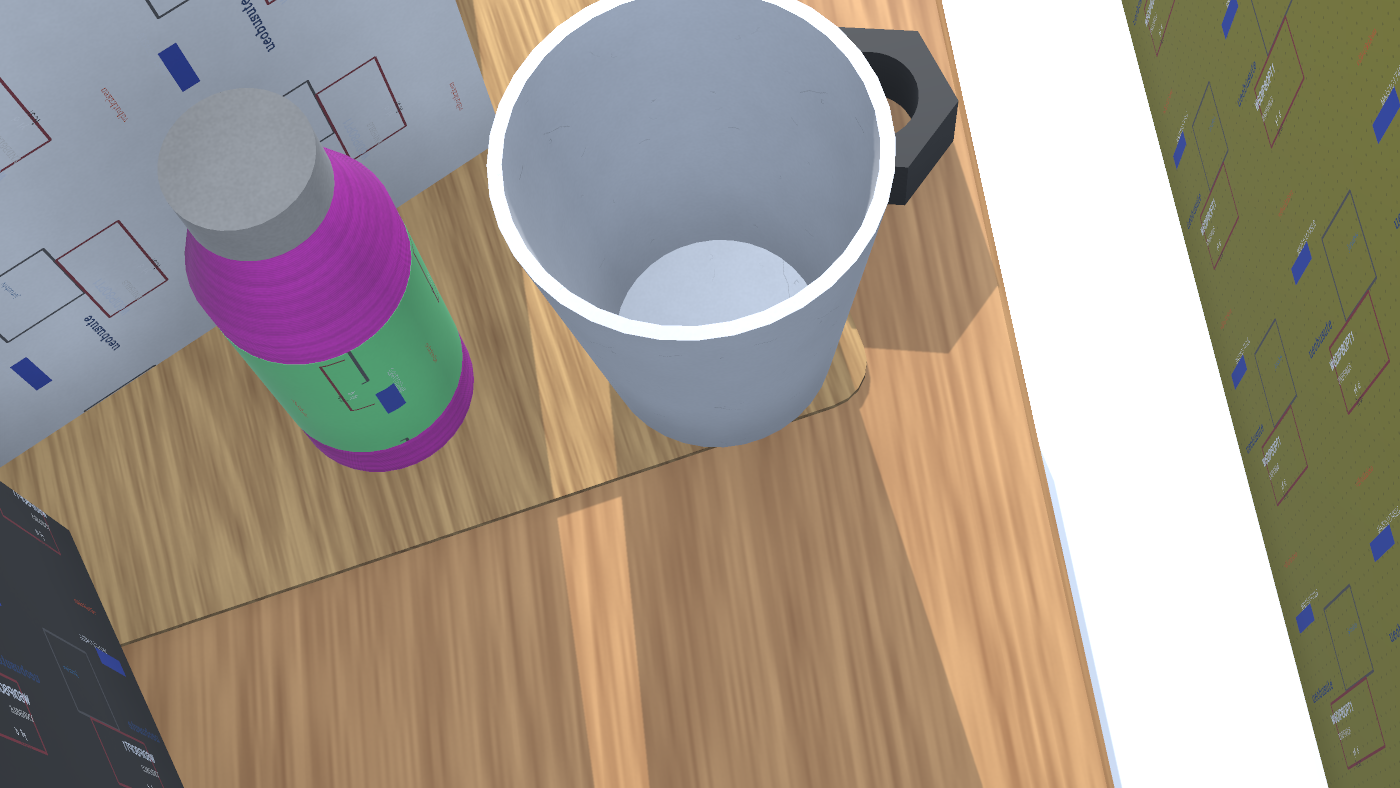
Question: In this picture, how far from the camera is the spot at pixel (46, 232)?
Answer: 0.379 m.

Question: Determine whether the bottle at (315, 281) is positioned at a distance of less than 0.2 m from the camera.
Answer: Nope.

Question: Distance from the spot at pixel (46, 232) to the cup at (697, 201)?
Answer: 0.148 m.

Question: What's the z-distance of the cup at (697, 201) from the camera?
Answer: 0.428 m.

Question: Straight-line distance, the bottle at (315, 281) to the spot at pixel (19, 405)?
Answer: 0.118 m.

